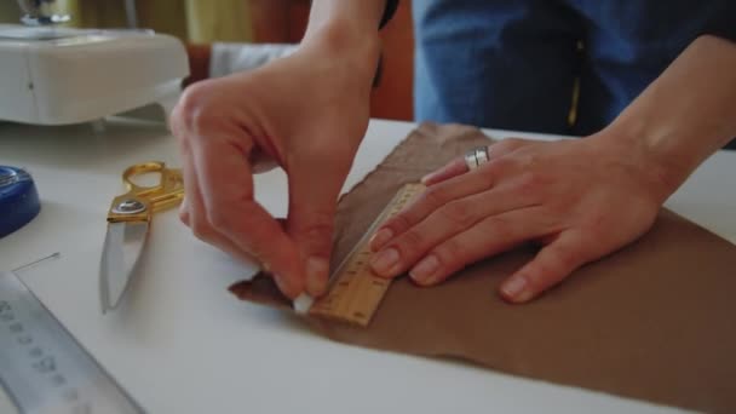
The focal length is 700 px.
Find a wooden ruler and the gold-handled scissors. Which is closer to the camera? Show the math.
Wooden ruler: at (358, 274), depth ~ 52.3 cm
Gold-handled scissors: at (133, 226), depth ~ 57.8 cm
Compare the depths: 52.3 < 57.8
Answer: wooden ruler
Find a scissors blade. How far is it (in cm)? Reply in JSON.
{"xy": [120, 260], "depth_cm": 52.8}
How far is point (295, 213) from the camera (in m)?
0.514
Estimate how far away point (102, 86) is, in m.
0.739
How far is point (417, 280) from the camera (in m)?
0.508
